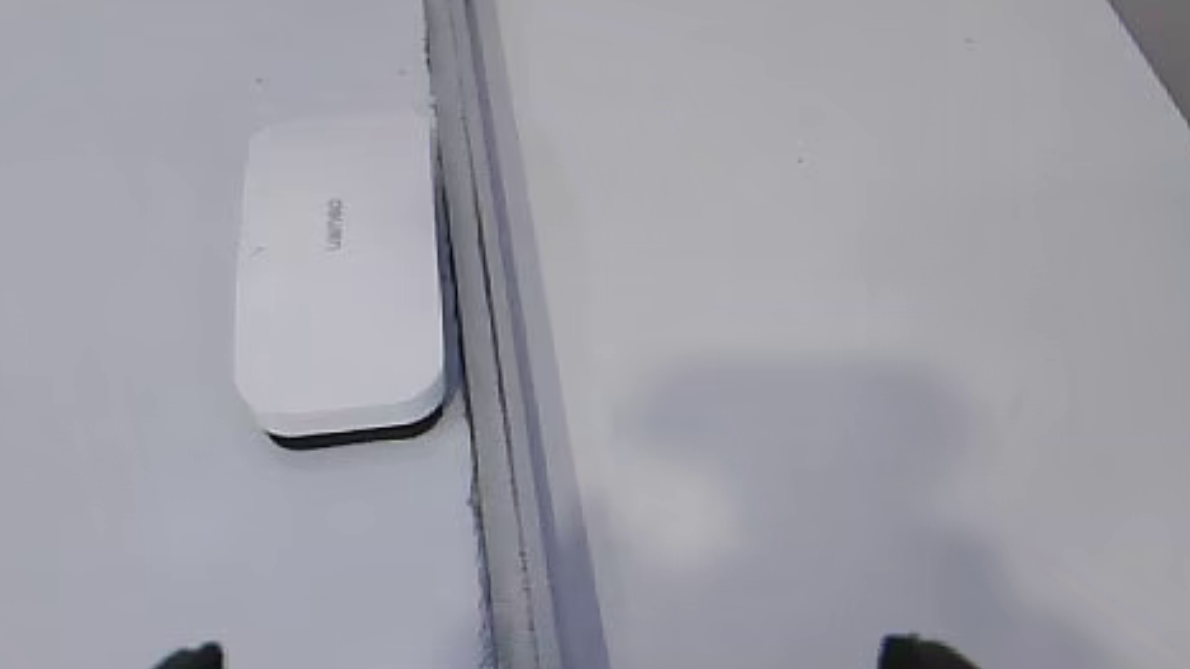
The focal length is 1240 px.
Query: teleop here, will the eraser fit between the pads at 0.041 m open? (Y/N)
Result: N.
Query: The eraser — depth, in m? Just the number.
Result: 0.375
